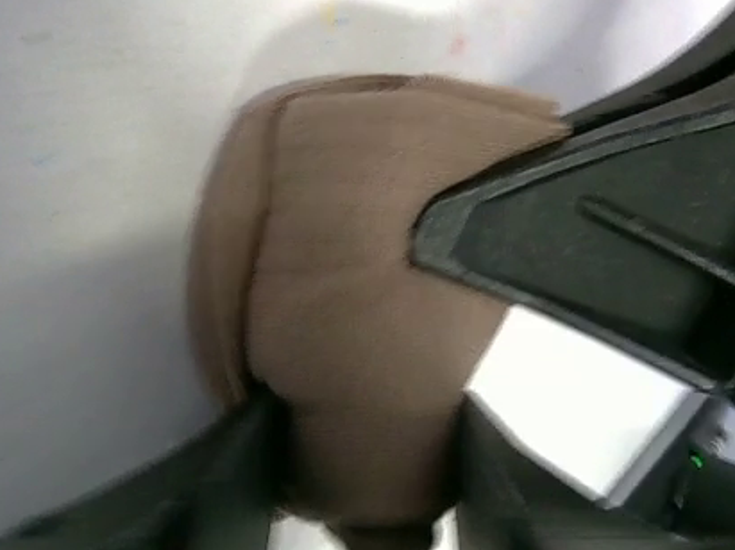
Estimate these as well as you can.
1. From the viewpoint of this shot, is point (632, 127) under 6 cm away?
No.
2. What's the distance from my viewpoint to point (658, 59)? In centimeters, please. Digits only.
28.7
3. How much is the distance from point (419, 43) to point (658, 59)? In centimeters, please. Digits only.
16.2
